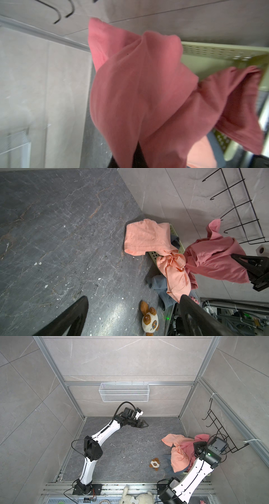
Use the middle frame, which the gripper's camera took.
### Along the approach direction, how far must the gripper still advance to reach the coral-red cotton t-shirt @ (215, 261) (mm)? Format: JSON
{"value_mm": 205}

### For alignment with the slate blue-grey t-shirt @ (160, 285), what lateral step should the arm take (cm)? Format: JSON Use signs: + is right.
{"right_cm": 10.7}

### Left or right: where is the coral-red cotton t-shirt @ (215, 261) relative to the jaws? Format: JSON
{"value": "right"}

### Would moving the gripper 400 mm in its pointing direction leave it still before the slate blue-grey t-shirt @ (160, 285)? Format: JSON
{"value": false}

